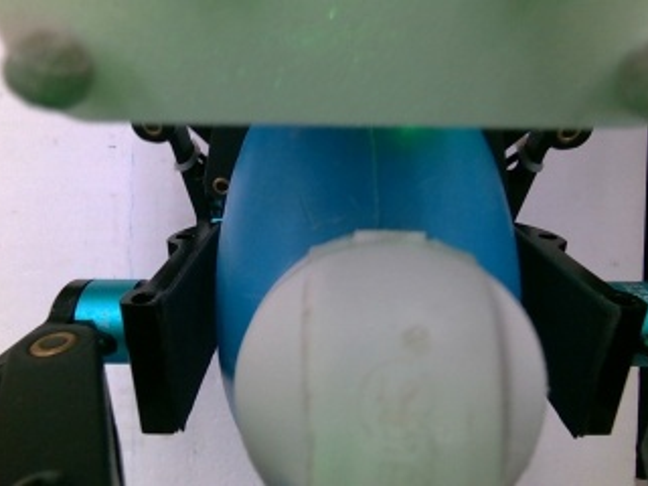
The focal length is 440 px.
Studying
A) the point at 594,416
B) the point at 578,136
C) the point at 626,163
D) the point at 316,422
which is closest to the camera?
the point at 316,422

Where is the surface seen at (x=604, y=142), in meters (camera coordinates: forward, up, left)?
(0.258, 0.059, -0.165)

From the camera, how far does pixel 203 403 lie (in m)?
0.26

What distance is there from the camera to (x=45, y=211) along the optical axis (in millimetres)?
264

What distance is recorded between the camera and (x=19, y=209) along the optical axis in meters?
0.27

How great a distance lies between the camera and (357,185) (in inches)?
2.76

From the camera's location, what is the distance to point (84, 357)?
2.51 inches

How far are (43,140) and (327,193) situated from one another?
10.34 inches

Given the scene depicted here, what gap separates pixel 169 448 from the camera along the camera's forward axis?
0.869 ft

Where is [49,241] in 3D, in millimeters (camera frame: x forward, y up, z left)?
(265, 1, 167)

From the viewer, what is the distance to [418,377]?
0.05 m

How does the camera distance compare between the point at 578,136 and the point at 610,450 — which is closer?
the point at 578,136

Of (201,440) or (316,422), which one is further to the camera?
(201,440)

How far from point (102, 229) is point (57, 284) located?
0.143ft

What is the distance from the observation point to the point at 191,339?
0.08 m

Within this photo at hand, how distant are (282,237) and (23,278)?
26.2 centimetres

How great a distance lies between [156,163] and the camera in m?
0.26

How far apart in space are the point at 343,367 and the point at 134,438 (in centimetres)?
26.6

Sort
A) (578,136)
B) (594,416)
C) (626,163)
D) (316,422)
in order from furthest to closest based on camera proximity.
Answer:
(626,163), (578,136), (594,416), (316,422)

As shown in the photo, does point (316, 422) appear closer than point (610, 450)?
Yes

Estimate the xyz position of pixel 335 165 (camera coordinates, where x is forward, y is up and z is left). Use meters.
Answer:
(0.071, 0.012, -0.002)

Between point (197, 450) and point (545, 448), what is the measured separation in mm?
208
